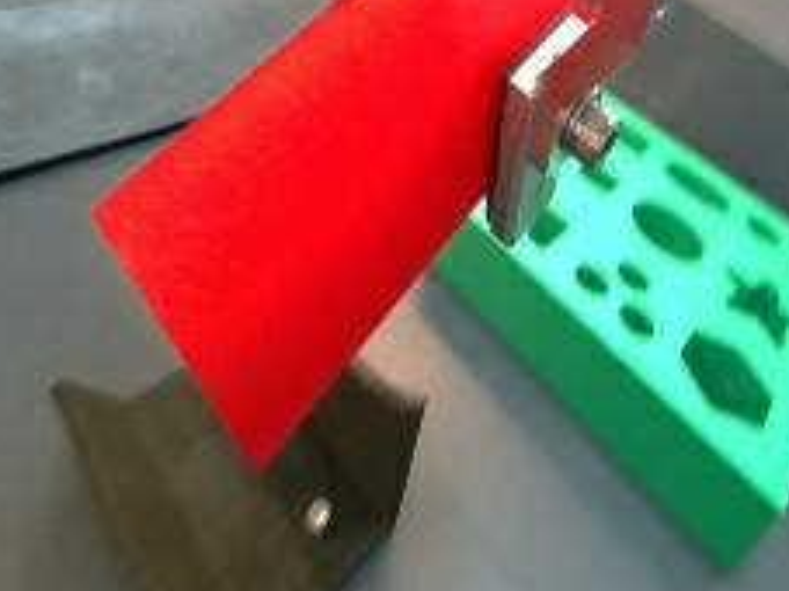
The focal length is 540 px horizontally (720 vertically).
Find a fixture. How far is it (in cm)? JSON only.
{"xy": [241, 502], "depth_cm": 24.9}
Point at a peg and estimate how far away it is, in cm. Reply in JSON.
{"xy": [311, 206], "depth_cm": 10.9}
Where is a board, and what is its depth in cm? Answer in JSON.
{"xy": [693, 276], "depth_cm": 35.5}
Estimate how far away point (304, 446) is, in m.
0.273
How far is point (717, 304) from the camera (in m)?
0.342
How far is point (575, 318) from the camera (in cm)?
31.2
